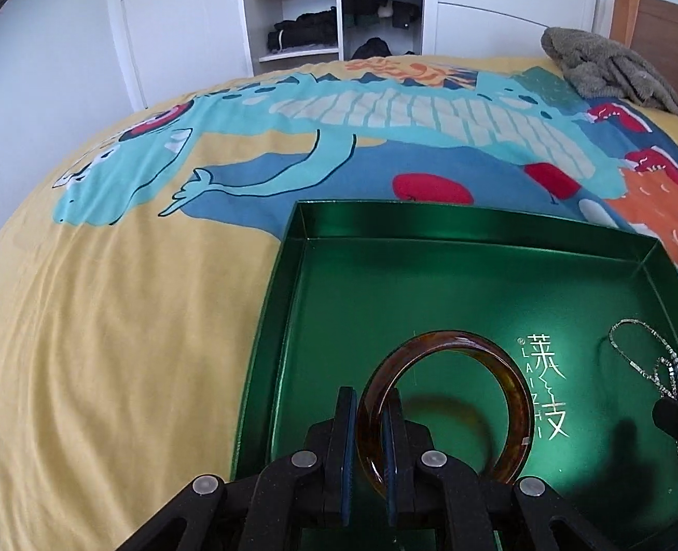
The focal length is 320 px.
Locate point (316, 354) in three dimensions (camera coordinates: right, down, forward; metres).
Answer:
(-0.012, 0.042, 0.166)

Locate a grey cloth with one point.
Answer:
[605,68]

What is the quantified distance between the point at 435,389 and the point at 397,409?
2.25 inches

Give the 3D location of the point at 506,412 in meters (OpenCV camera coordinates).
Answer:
(0.083, 0.067, 0.133)

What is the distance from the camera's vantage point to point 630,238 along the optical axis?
176 mm

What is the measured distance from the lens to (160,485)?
0.120 metres

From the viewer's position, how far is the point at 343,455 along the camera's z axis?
73 mm

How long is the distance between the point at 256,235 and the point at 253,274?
0.125ft

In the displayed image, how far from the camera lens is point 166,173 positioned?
33.8 cm

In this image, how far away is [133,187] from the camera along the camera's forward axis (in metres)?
0.331

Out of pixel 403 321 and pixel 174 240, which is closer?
pixel 403 321

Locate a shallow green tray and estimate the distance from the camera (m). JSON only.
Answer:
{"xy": [475, 229], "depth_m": 0.201}

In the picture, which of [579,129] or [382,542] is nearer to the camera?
[382,542]

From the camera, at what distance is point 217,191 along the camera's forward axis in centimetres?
28.2

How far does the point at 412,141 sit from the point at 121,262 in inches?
11.96

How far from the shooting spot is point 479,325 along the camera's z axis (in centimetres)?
16.9

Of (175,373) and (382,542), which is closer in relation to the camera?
(382,542)

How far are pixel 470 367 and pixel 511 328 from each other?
0.039 m

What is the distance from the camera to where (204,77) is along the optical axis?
1.613 m

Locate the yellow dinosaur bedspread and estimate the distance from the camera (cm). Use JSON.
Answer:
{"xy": [102, 322], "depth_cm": 19.3}

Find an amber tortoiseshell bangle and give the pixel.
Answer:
(512, 400)
